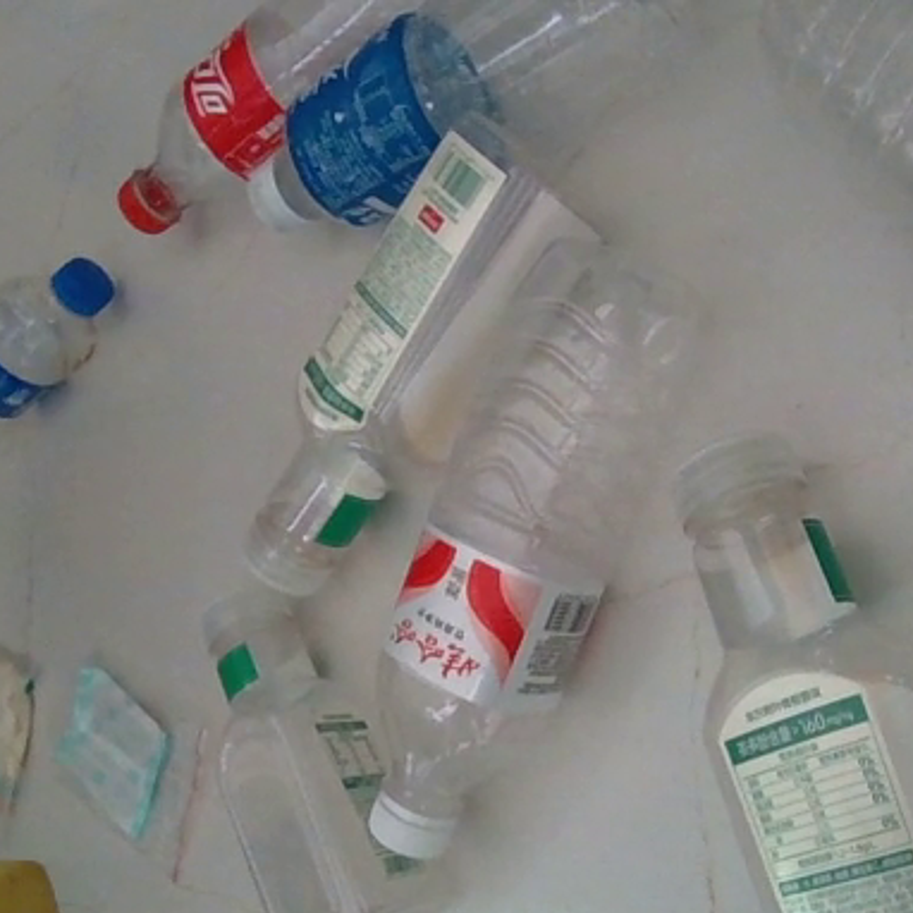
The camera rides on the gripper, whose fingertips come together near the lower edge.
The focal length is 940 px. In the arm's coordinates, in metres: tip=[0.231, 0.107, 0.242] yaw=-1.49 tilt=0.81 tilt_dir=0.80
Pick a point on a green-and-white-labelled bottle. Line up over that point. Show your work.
Green-and-white-labelled bottle: pixel (861, 837)
Spot straight below the gripper: (907, 772)
Error right in the picture ≈ -0.010 m
Error up in the picture ≈ -0.016 m
Picture right, in the arm's axes = (cos(yaw), sin(yaw)) = (cos(-1.49), sin(-1.49)) = (0.081, -0.997)
Picture up, in the arm's axes = (-sin(yaw), cos(yaw)) = (0.997, 0.081)
Move = error right · picture right + error up · picture up = -0.010 · (0.081, -0.997) + (-0.016) · (0.997, 0.081) = (-0.017, 0.009) m
New position = tip + move = (0.231, 0.107) + (-0.017, 0.009) = (0.214, 0.116) m
Length of the move = √((-0.017)² + 0.009²) = 0.019 m
Lined up to begin with (within 0.02 m)? 0.019 < 0.02, so yes
